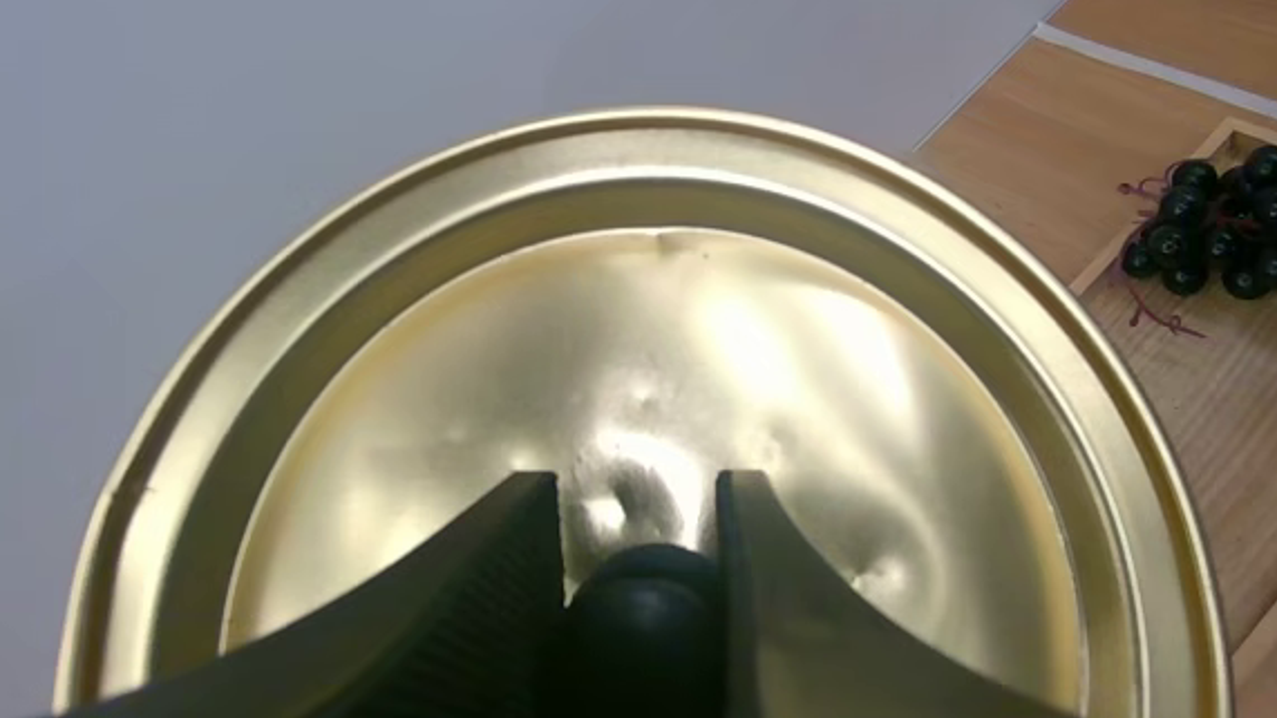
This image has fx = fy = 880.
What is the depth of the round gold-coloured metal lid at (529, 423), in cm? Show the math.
Physical size ≈ 15.6 cm
Endpoints: (163, 384), (1184, 494)
Apparent size = √((1184 − 163)² + (494 − 384)²) = 1027 px
Depth = focal length × physical size / apparent size = 880 × 15.6 / 1027 = 13.4 cm
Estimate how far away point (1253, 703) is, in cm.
34.1
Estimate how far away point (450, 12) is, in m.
0.325
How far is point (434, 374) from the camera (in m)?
0.147
